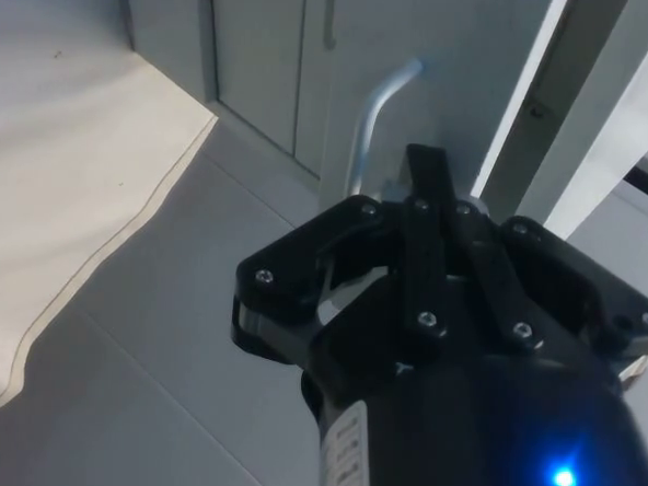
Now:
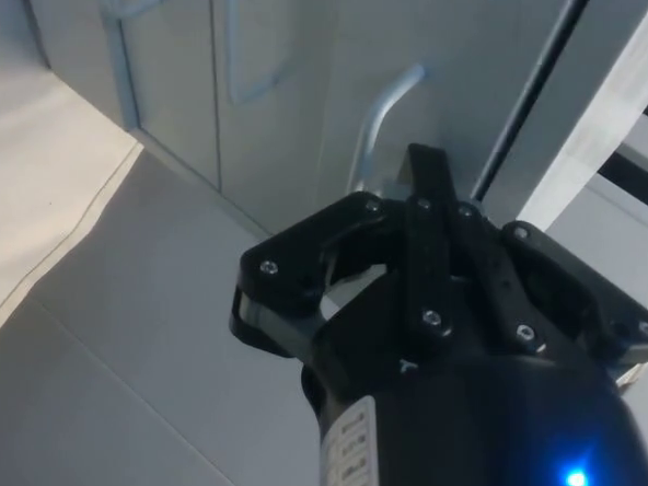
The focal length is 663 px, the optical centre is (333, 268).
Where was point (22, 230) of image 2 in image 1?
[94, 207]
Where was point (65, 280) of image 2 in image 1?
[108, 288]
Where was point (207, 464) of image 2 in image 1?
[242, 471]
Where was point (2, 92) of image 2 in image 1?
[91, 68]
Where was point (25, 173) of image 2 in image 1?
[103, 150]
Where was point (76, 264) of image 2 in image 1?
[119, 272]
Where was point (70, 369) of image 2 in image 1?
[110, 374]
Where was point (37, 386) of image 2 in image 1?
[77, 391]
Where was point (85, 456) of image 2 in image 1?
[122, 461]
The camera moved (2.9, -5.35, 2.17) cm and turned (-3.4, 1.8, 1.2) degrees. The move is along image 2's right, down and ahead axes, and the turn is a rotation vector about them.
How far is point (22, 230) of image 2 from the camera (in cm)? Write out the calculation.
In image 1: (94, 207)
Lens distortion: small
Corrected for the turn = (94, 207) rotated by (3.4, -1.8, -1.2) degrees = (67, 171)
Disparity in y = 171 - 230 = -59 px
Pixels from centre = 171 - 268 = -97 px
Depth = (focal length * move down - pixels from centre * move ahead) / disparity = (663 * (-5.35) - (-97) * 2.17) / (-59) = (-3547.05 - (-210.49)) / (-59) = -3336.56 / (-59) = 56.6 cm
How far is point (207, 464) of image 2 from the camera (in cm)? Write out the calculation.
In image 1: (242, 471)
Lens distortion: small
Corrected for the turn = (242, 471) rotated by (3.4, -1.8, -1.2) degrees = (226, 432)
Disparity in y = 432 - 464 = -32 px
Pixels from centre = 432 - 268 = 164 px
Depth = (focal length * move down - pixels from centre * move ahead) / disparity = (663 * (-5.35) - 164 * 2.17) / (-32) = (-3547.05 - 355.88) / (-32) = -3902.93 / (-32) = 122.0 cm
